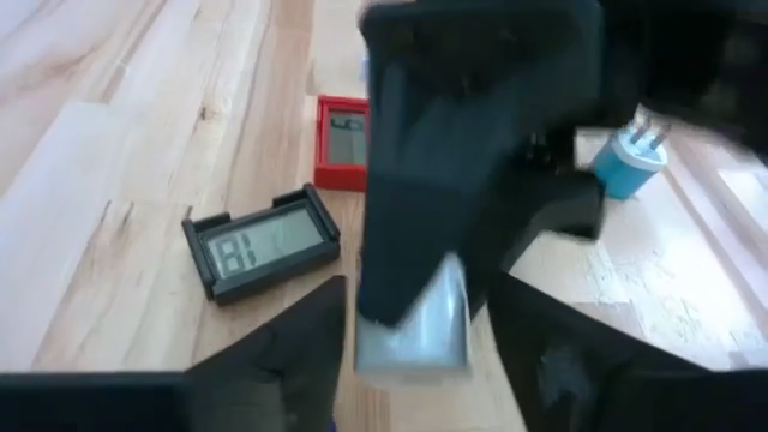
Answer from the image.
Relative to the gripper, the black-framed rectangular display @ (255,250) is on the left.
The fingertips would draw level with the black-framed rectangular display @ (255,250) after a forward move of 0.06 m.
